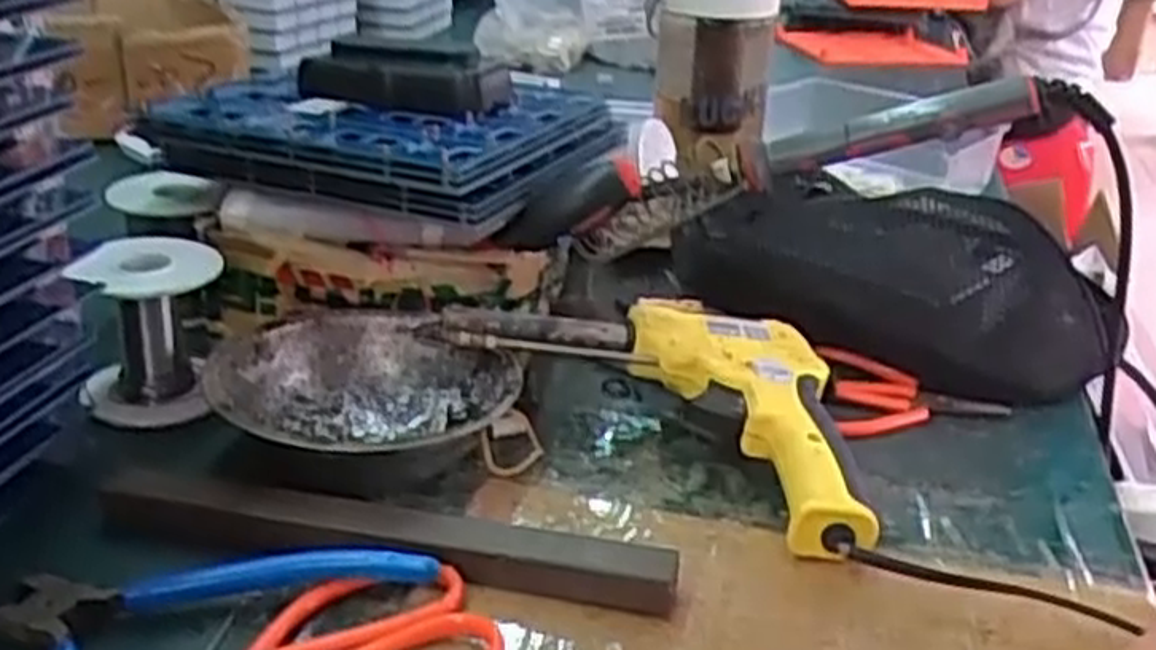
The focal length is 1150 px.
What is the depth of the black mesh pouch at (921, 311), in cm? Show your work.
Edge pixels: (715, 209), (1111, 359)
Real span across the line of sight ≈ 23.0 cm
Span in the image = √((1111 − 715)² + (359 − 209)²) = 423 px
Depth = focal length × real span / span in the image = 1150 × 23.0 / 423 = 62.5 cm
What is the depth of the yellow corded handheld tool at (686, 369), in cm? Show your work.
Edge pixels: (442, 312), (839, 559)
Real span across the line of sight ≈ 19.9 cm
Span in the image = √((839 − 442)² + (559 − 312)²) = 468 px
Depth = focal length × real span / span in the image = 1150 × 19.9 / 468 = 48.9 cm
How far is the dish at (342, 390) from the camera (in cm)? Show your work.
Edge pixels: (201, 382), (523, 382)
Real span across the line of sight ≈ 13.8 cm
Span in the image = 523 − 201 = 322 px
Depth = focal length × real span / span in the image = 1150 × 13.8 / 322 = 49.3 cm
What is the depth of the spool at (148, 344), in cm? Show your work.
Edge pixels: (142, 236), (142, 429)
Real span across the line of sight ≈ 8.7 cm
Span in the image = 429 − 236 = 193 px
Depth = focal length × real span / span in the image = 1150 × 8.7 / 193 = 51.8 cm
